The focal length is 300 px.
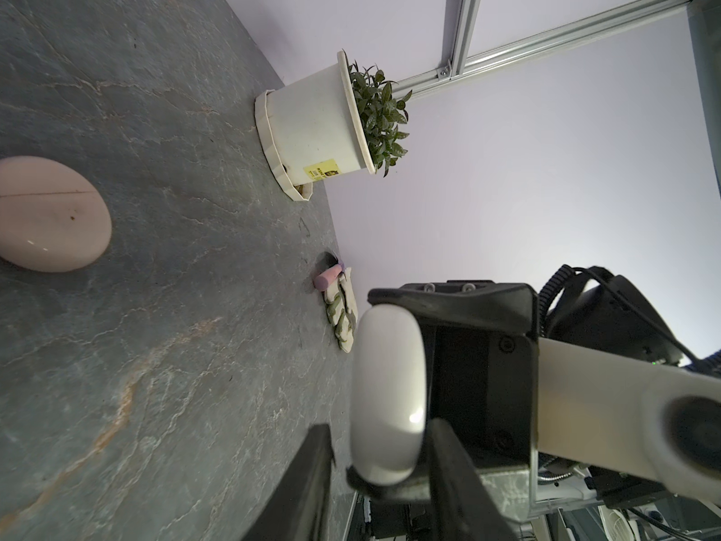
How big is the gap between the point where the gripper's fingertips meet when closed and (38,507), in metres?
0.145

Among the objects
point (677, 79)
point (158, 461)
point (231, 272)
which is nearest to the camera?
point (158, 461)

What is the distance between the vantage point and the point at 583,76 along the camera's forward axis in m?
0.736

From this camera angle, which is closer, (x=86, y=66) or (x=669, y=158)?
(x=86, y=66)

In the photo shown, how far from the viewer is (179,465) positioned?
0.196m

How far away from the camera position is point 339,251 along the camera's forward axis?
767 millimetres

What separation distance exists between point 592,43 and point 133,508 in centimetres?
111.2

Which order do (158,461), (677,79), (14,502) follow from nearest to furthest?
(14,502) → (158,461) → (677,79)

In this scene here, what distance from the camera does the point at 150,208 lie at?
21.9 centimetres

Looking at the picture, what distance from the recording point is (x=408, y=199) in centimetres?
80.5

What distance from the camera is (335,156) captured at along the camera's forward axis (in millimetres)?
449

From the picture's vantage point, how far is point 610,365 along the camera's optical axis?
11.0cm

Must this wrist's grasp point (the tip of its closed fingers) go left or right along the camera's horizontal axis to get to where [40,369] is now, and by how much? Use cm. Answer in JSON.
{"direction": "left", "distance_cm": 14.5}

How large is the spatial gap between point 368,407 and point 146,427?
172 mm

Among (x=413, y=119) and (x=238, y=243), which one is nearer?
(x=238, y=243)

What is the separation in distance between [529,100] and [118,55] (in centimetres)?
85.1

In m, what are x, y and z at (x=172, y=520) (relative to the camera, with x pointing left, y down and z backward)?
(0.110, 0.137, -0.184)

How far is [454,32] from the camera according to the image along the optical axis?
63.7 cm

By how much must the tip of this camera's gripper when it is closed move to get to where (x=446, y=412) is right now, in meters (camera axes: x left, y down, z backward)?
(-0.034, 0.009, -0.036)

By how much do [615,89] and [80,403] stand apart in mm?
1074

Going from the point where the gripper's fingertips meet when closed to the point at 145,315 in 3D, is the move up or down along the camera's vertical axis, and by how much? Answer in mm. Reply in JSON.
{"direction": "up", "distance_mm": 23}

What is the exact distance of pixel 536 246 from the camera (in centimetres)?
76.0

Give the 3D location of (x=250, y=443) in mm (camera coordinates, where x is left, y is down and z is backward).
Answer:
(93, 139, -266)

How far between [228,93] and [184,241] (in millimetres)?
221

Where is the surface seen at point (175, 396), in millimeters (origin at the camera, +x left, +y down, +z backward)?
(120, 77, -204)

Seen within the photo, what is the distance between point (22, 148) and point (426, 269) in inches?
28.96

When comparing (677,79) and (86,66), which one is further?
(677,79)
